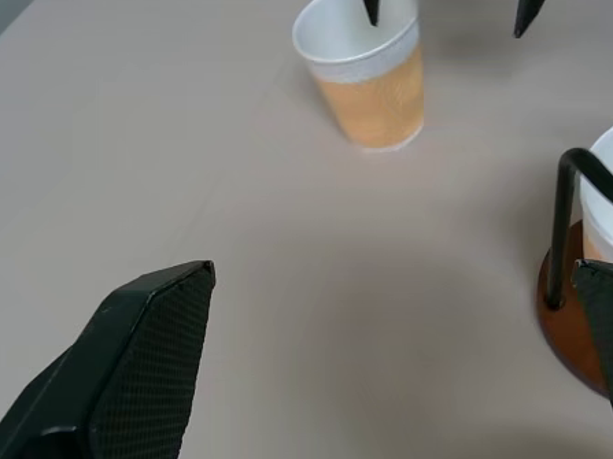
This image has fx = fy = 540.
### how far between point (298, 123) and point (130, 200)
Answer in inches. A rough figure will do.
Roughly 5 inches.

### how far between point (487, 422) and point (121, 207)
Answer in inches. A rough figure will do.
Roughly 12 inches.

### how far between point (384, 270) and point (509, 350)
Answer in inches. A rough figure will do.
Roughly 3 inches.

